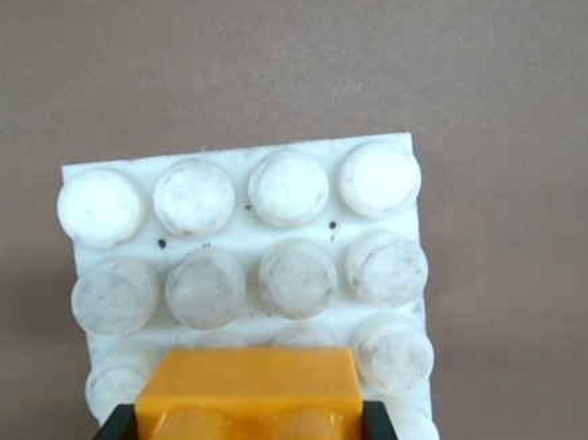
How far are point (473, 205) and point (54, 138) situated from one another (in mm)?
159

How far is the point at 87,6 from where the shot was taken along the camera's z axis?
18.7 centimetres

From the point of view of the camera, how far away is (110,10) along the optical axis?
7.38 inches

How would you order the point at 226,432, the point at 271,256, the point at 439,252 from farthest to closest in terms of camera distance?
the point at 439,252, the point at 271,256, the point at 226,432

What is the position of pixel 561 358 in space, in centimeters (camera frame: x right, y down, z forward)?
(10.8, 5.6, 21.2)

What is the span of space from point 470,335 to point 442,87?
97mm

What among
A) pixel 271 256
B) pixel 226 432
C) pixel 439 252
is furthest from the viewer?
pixel 439 252

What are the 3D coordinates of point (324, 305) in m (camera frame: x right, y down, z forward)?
(0.011, 0.030, 0.185)

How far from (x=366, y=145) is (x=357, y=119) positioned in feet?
0.070

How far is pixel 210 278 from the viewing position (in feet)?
0.595

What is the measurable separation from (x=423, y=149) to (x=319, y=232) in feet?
0.171

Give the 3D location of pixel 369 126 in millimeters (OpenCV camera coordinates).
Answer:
(28, -35, 198)

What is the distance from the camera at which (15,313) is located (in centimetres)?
19.5

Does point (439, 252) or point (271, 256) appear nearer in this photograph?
point (271, 256)

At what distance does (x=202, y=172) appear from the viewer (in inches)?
6.94

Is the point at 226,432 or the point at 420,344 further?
the point at 420,344

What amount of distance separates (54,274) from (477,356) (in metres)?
0.168

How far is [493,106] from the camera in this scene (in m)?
0.201

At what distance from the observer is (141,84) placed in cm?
19.1

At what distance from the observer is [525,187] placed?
8.05 inches

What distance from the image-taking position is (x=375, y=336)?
0.614 feet

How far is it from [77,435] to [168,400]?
0.274 feet
